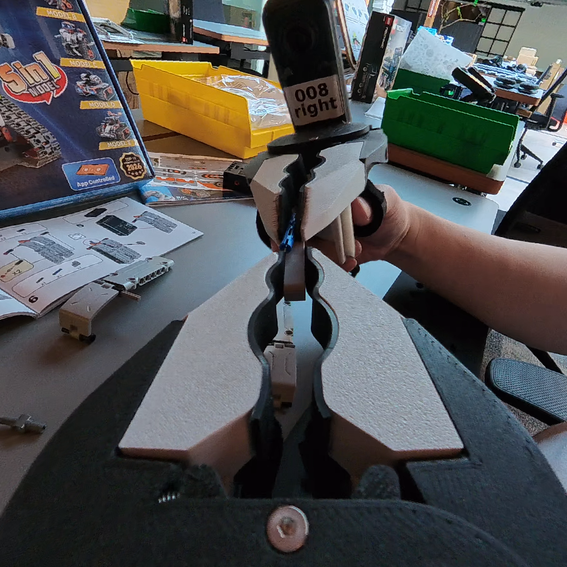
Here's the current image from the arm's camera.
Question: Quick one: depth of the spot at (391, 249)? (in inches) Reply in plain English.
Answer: From where the picture was taken, the spot at (391, 249) is about 12.1 in away.

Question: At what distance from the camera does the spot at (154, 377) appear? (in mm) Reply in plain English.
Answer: Relative to the camera, the spot at (154, 377) sits at a depth of 80 mm.

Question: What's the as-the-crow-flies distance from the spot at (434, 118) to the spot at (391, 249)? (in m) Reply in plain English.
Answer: The distance separating the spot at (434, 118) and the spot at (391, 249) is roughly 0.600 m.

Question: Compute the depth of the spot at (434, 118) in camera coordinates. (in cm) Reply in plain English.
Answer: The camera is separated from the spot at (434, 118) by 75.1 cm.

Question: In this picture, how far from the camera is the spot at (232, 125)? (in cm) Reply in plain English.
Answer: From the lens, the spot at (232, 125) is about 60.6 cm away.

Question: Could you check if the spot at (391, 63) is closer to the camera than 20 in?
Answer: Nope

